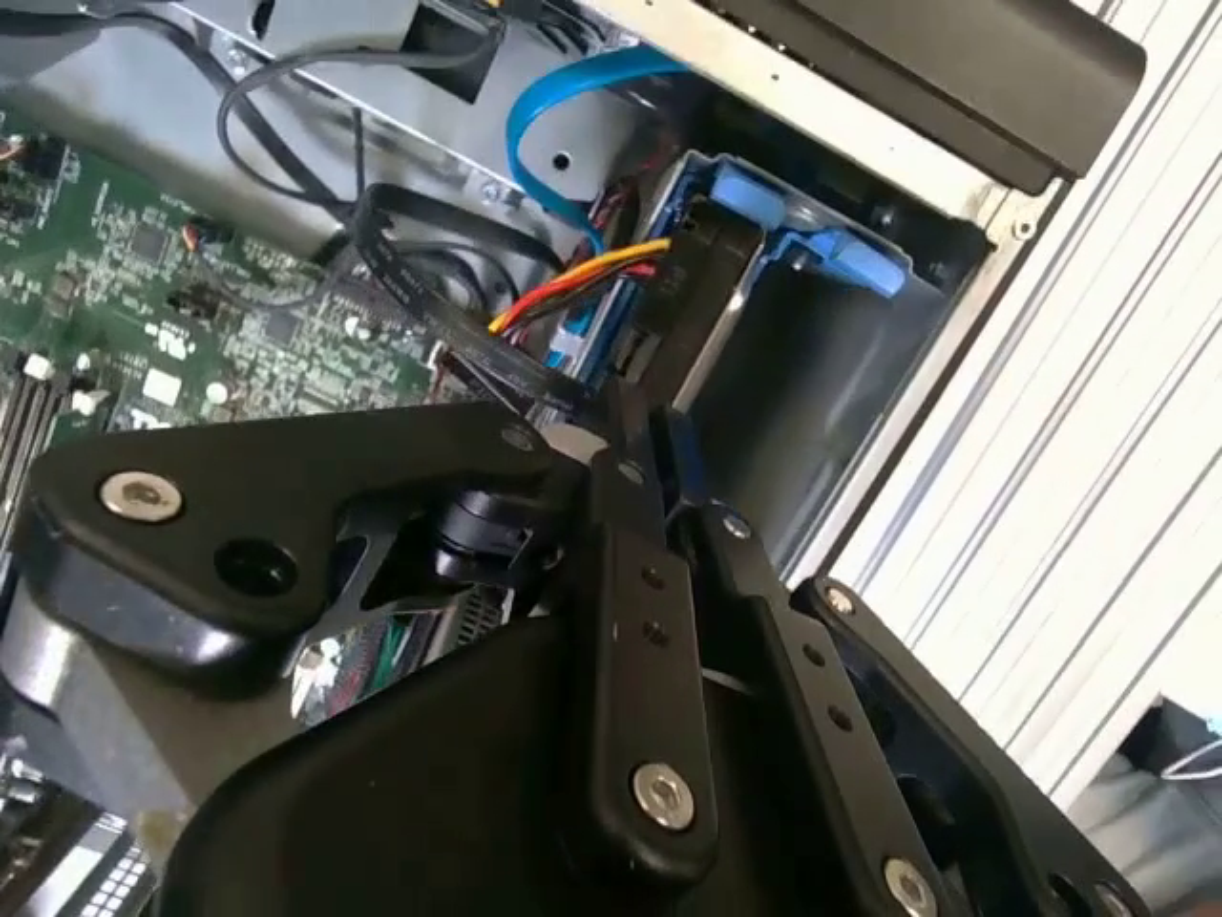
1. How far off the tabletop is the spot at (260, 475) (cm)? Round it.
26 cm.
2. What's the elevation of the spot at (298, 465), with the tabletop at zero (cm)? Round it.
25 cm.
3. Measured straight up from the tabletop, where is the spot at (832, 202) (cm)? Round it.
16 cm.
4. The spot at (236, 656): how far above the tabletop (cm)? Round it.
27 cm.
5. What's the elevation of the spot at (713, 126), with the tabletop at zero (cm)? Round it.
14 cm.
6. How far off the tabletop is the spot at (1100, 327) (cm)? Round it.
0 cm.
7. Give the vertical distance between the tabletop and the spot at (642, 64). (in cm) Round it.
16 cm.
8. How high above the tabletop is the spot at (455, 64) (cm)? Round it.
10 cm.
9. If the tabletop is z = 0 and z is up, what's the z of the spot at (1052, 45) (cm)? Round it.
17 cm.
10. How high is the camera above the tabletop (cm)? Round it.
33 cm.
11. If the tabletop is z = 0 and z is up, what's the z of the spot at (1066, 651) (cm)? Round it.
0 cm.
